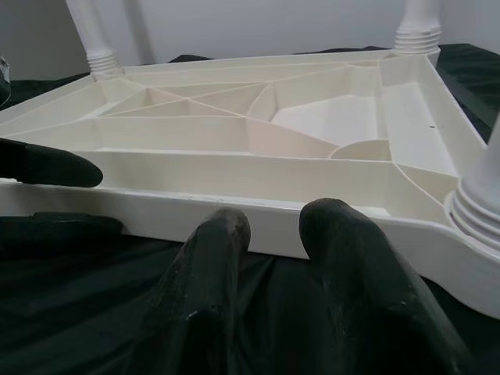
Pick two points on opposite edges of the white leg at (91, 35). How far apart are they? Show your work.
True span ~ 4.3 cm
Opposite edges: (81, 39), (103, 31)
Span in pixels = sqrt((103 - 81)**2 + (39 - 31)**2) = 23 px
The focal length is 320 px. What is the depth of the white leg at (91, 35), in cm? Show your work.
Depth = focal length * true span / span in pixels = 320 * 4.3 / 23 = 59.8 cm
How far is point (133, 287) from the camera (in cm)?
17.8
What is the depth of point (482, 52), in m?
0.454
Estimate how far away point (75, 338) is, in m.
0.155
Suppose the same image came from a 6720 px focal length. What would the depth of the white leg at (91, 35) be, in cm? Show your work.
Depth = focal length * true span / span in pixels = 6720 * 4.3 / 23 = 1256.3 cm
